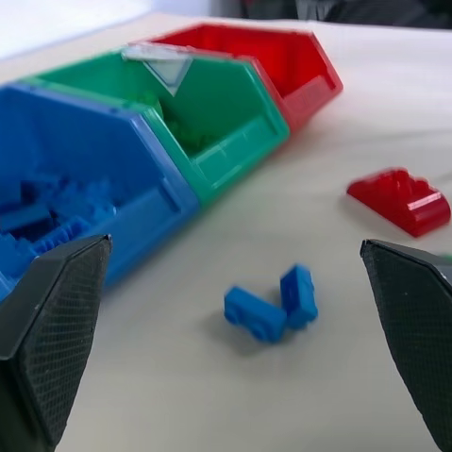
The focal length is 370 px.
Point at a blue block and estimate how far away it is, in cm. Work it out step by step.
Location: (245, 310)
Edge pixels: (224, 300), (282, 331)
Size in the image = sqrt((282 - 224)^2 + (331 - 300)^2) = 66 px
Physical size ≈ 3.2 cm
Distance = focal length * physical size / size in the image = 370 * 3.2 / 66 = 17.9 cm
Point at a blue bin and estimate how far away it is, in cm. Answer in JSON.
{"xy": [24, 169], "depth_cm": 28.4}
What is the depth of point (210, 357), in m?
0.175
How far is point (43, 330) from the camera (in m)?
0.063
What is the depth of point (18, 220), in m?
0.244
